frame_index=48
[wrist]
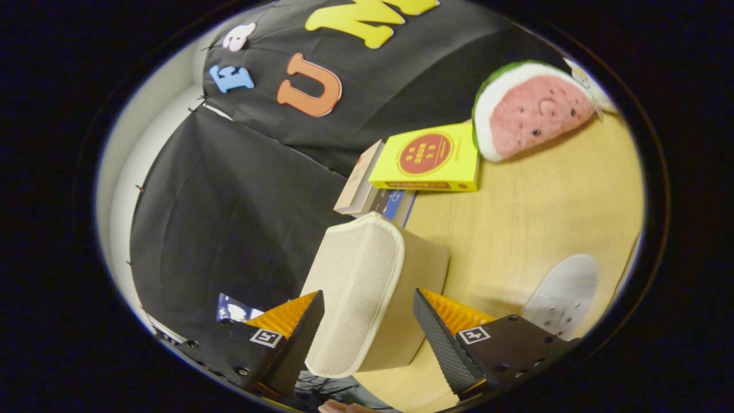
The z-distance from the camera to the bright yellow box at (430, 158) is 36.6 cm.
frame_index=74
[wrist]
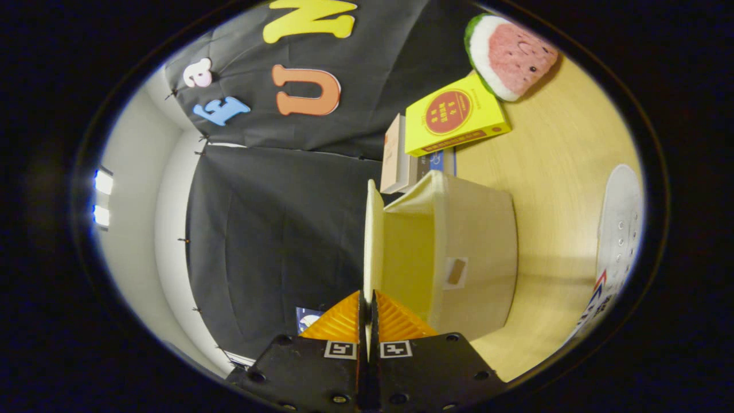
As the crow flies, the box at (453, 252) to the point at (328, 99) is 74.4 cm.
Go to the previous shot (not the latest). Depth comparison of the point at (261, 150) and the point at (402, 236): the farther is the point at (261, 150).
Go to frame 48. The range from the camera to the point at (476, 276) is 22.5 cm.
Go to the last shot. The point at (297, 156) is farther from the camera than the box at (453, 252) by 79.0 cm.
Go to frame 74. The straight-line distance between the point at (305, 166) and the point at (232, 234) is 65.8 cm.
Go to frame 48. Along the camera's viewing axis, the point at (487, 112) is 20.9 cm out.
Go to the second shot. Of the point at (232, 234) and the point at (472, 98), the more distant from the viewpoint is the point at (232, 234).
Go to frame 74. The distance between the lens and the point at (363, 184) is 100.1 cm.
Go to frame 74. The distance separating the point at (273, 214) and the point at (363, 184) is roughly 54.3 cm.
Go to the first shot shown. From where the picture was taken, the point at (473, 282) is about 22.4 cm away.
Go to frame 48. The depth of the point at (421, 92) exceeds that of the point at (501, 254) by 22.6 cm.
